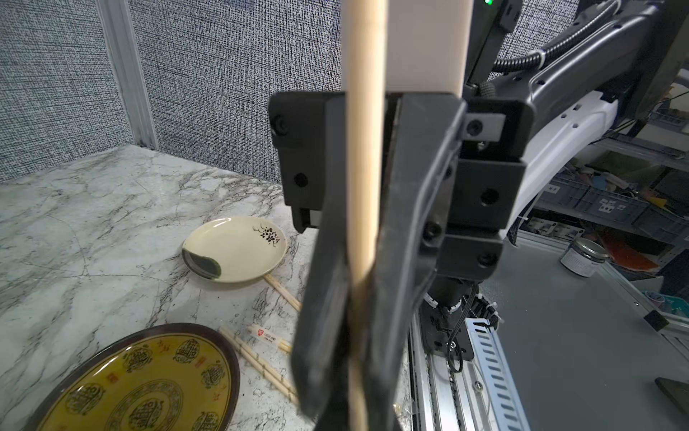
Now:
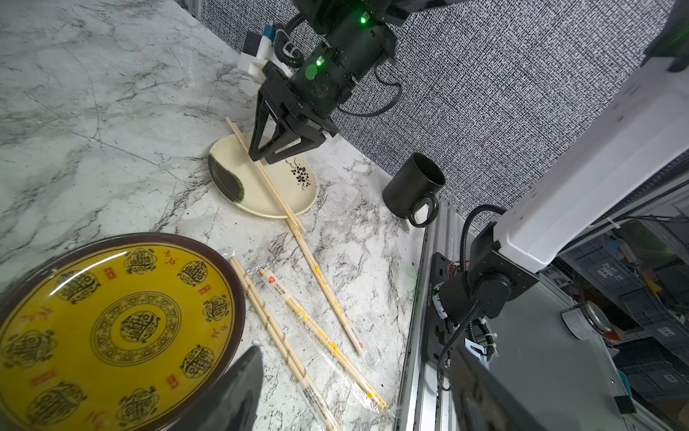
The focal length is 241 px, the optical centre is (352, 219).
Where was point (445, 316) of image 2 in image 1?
[436, 304]
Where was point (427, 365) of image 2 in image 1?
[433, 356]
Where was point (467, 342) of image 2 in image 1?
[468, 320]
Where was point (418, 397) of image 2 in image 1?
[432, 389]
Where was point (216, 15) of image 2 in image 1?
[170, 141]
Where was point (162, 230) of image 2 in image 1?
[152, 326]
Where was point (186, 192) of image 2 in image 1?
[169, 288]
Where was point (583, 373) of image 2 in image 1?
[602, 307]
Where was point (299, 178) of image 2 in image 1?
[269, 238]
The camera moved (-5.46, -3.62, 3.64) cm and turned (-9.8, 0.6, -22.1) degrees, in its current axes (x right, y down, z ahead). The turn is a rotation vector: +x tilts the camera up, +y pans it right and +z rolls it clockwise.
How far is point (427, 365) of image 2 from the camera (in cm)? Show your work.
Same point in image 1: (433, 356)
Lens distortion: small, but non-square pixels can throw off triangulation
Estimated depth ≈ 31.2 cm
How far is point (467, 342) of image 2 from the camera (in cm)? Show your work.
Same point in image 1: (468, 320)
Lens distortion: small, but non-square pixels can throw off triangulation
Estimated depth ≈ 37.3 cm
